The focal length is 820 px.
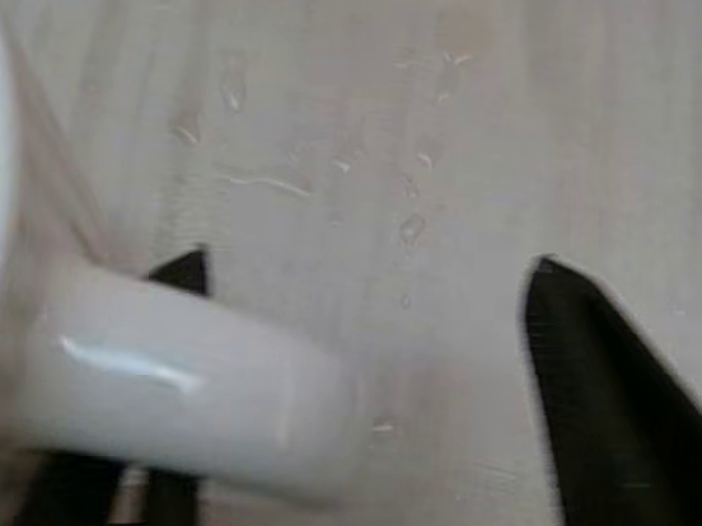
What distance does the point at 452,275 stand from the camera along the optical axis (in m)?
0.164

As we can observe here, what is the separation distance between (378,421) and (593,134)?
7.6 centimetres

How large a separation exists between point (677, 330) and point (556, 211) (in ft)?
0.112

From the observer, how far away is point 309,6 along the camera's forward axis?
0.580ft

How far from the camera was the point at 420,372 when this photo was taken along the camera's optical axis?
15.8 cm

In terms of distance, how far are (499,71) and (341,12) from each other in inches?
1.41

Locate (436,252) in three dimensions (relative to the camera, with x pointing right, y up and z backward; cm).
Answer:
(1.7, 0.2, -16.5)

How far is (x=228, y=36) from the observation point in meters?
0.173

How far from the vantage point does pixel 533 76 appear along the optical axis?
17.9 centimetres

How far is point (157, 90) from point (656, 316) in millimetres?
111

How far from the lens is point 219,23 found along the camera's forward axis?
173mm

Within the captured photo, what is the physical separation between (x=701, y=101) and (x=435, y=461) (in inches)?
3.86

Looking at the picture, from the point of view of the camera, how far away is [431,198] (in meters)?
0.168

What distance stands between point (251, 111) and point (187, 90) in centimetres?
1.4

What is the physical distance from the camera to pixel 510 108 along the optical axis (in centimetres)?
17.6

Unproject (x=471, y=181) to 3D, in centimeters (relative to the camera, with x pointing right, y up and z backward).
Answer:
(2.4, 1.7, -17.0)

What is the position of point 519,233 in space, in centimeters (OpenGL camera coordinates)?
(3.4, 0.6, -16.9)

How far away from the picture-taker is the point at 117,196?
0.160 m
